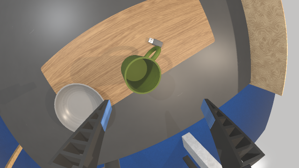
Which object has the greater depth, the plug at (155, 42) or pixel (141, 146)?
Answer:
pixel (141, 146)
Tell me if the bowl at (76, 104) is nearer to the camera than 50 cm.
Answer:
yes
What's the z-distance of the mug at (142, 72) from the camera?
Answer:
around 31.1 cm
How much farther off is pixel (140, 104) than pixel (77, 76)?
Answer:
around 7.3 cm
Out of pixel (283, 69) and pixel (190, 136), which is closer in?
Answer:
pixel (283, 69)
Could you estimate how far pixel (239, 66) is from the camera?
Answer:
around 43.9 cm
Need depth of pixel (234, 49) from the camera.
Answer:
around 40.3 cm
